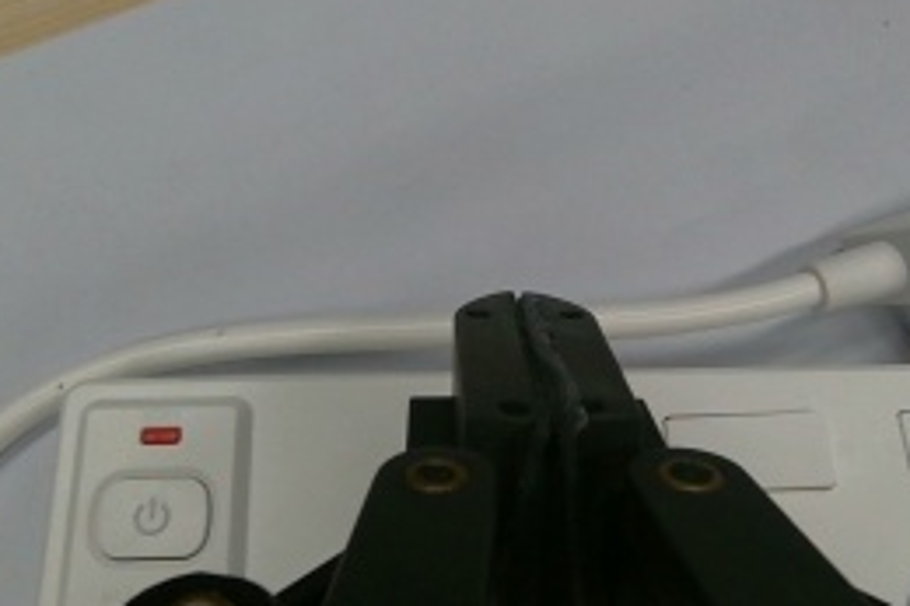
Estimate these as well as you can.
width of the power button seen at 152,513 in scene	0.012 meters.
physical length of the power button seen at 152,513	0.018 meters.
